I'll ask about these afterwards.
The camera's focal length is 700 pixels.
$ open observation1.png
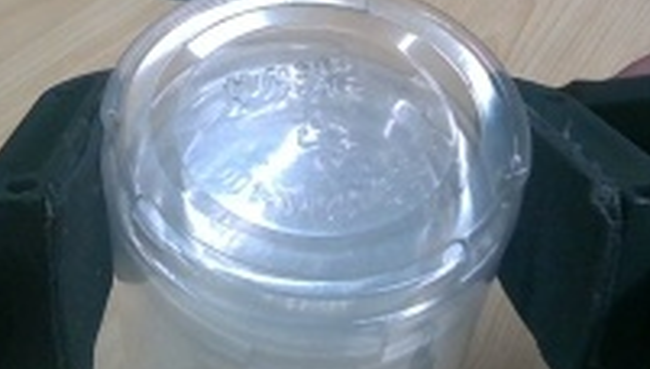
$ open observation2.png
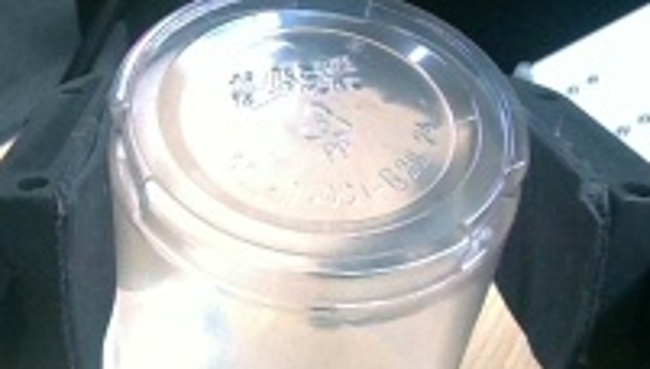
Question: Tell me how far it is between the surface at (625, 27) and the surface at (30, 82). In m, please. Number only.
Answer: 1.675

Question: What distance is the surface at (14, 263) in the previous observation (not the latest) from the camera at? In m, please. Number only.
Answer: 0.072

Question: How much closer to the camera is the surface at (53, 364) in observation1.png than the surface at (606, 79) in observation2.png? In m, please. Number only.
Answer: 0.143

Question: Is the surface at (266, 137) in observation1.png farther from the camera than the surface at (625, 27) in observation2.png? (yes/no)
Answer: No

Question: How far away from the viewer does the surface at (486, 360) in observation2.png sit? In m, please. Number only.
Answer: 0.455

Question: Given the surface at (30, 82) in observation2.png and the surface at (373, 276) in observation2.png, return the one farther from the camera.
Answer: surface at (30, 82) in observation2.png

